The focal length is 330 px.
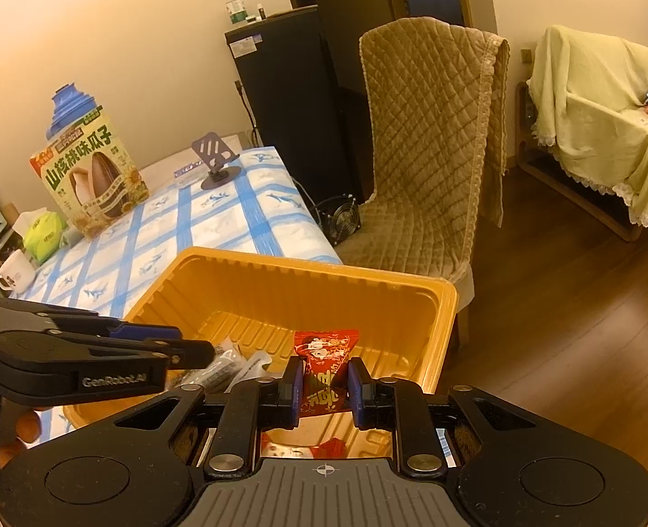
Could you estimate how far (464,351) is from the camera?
1046mm

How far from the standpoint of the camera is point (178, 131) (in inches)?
47.40

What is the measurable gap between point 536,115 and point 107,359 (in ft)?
6.644

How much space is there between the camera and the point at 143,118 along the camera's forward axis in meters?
1.126

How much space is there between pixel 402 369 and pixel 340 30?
3.504 metres

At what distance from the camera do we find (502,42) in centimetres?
43.2

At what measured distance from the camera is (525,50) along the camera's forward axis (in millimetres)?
1321

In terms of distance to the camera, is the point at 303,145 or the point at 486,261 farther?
the point at 486,261

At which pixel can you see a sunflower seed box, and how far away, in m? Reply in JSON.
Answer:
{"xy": [91, 174], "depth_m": 0.583}

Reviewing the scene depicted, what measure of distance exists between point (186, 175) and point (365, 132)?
1953 millimetres

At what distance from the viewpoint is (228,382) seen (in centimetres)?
26.1

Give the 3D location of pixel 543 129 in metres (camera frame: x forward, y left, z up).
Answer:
(1.334, -1.091, 0.689)

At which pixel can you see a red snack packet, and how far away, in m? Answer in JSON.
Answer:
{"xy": [323, 359], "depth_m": 0.141}

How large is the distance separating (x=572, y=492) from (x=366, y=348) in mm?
237

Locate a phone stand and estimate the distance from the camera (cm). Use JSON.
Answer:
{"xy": [215, 152], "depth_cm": 59.6}

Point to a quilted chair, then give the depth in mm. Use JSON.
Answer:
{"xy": [424, 152], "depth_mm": 740}

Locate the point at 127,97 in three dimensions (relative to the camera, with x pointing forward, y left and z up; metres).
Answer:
(1.055, 0.773, 0.668)

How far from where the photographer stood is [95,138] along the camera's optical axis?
21.95 inches

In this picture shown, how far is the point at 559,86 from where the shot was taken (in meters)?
1.166

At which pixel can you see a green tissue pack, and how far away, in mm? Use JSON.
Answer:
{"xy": [44, 235], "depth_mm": 658}

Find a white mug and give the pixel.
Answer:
(17, 272)

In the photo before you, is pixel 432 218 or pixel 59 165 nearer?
pixel 59 165
